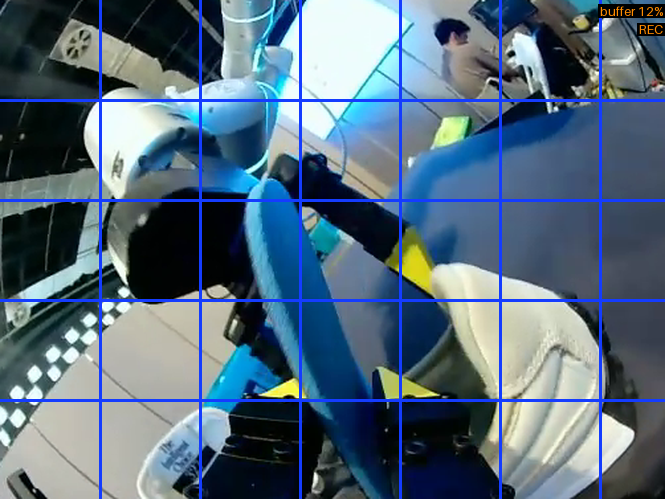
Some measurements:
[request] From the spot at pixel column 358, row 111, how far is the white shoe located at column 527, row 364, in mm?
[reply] 2136
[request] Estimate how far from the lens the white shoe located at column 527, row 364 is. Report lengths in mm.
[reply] 54
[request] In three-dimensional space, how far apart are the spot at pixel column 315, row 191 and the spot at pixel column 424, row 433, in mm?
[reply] 124
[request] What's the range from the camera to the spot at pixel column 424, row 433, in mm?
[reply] 64
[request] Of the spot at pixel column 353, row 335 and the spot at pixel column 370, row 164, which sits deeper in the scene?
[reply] spot at pixel column 370, row 164
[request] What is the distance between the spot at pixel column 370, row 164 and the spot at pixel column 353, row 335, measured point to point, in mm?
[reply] 1883
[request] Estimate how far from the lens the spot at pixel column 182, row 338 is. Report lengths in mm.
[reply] 2217
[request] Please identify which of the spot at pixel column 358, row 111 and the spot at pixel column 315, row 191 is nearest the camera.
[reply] spot at pixel column 315, row 191
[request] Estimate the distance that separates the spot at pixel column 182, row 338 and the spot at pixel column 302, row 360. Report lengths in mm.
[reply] 2662
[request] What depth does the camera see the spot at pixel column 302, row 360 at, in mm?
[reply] 75
